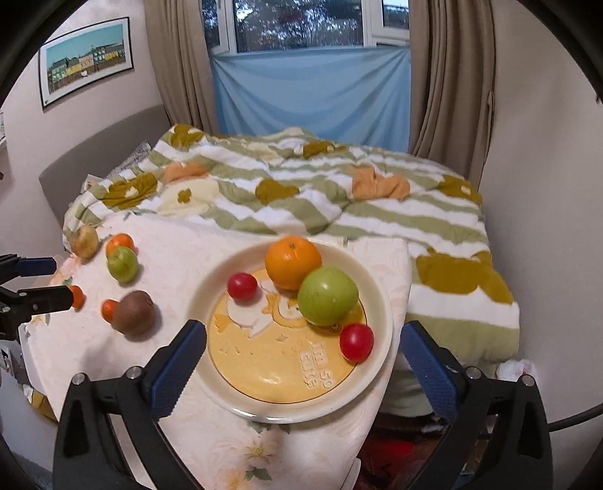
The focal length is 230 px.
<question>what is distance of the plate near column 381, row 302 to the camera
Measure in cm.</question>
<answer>20.5 cm</answer>
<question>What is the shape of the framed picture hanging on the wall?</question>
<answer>It is rectangular.</answer>
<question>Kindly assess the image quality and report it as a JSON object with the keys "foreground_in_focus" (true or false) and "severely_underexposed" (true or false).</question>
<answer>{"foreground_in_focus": true, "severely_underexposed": false}</answer>
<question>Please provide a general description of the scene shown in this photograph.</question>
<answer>The photograph shows a bedroom in which a cloth-covered table holds a plate of fruit and several loose items of produce. Behind the table is a bed with striped, patterned bedding, beneath a window partly covered by a blue cloth. Parts of dark mechanical grippers are visible in the foreground and at the left edge.</answer>
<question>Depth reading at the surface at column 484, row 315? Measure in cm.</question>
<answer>29.8 cm</answer>
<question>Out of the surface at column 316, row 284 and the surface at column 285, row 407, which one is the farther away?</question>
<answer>the surface at column 316, row 284</answer>
